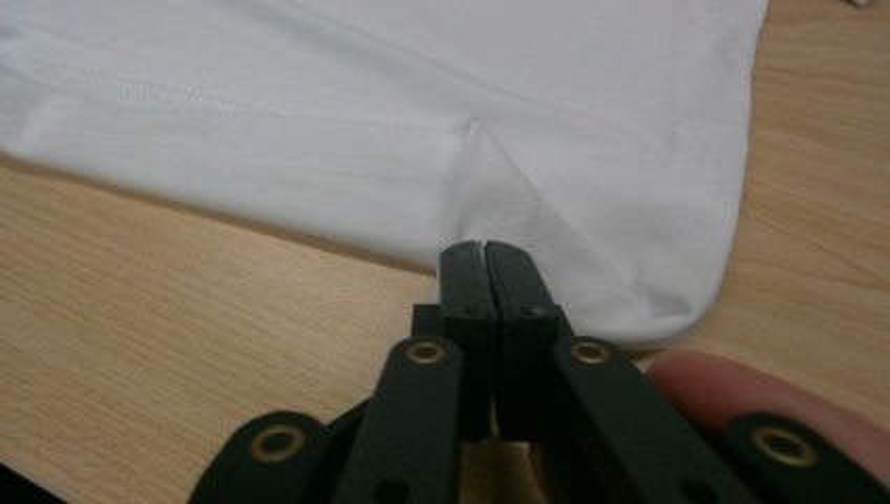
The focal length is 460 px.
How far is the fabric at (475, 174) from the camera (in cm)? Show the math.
Real size ≈ 19.9 cm
Endpoints: (76, 174), (742, 174)
Size in the image = 742 - 76 = 666 px
Depth = focal length * real size / size in the image = 460 * 19.9 / 666 = 13.7 cm
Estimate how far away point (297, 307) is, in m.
0.114
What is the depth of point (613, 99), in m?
0.155
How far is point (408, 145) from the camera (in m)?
0.142
